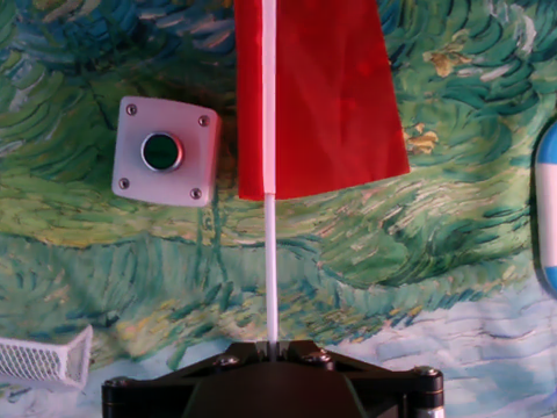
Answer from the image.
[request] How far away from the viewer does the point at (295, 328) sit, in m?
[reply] 0.47m
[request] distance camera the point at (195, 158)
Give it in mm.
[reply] 383mm
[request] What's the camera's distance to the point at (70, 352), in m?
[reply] 0.42m
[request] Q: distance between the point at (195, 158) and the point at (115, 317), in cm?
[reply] 17cm
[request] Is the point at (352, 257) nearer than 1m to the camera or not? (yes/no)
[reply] yes
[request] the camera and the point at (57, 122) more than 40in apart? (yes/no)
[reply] no
